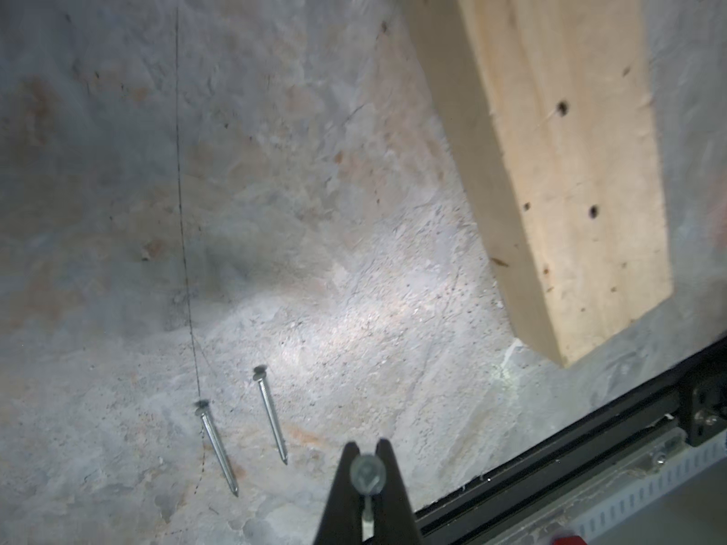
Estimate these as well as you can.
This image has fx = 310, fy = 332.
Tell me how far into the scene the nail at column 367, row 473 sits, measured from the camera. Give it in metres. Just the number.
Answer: 0.076
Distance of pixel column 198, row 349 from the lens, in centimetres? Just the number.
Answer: 15.5
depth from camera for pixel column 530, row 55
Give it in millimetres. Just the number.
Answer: 120
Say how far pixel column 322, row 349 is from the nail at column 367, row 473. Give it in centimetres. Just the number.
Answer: 9.8
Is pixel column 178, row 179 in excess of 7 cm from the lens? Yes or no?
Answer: Yes.
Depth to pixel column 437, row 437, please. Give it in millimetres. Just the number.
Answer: 206
